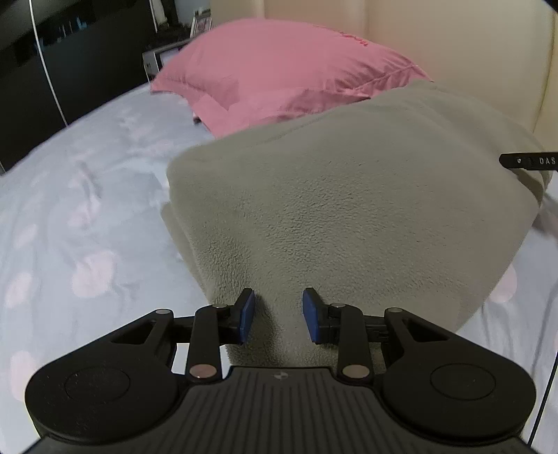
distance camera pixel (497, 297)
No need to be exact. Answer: Roughly 17 centimeters.
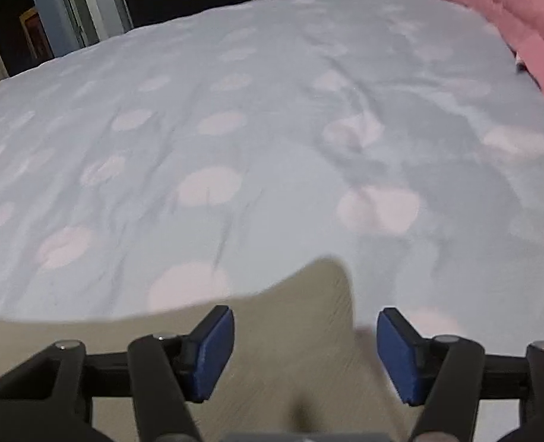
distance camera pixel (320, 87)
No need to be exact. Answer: Roughly 59 centimeters.
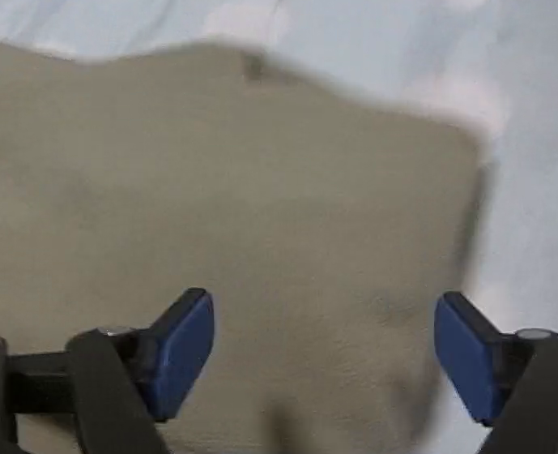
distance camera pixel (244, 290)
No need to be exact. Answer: Roughly 25 centimeters.
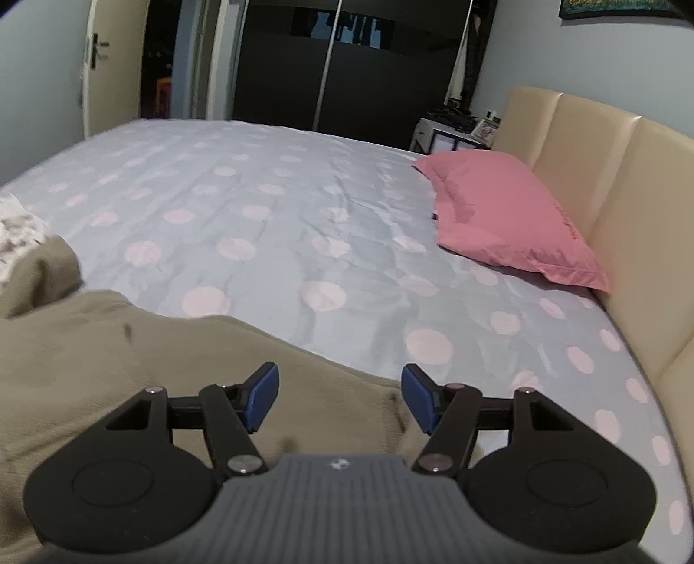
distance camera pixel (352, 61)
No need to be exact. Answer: Roughly 186 centimeters.
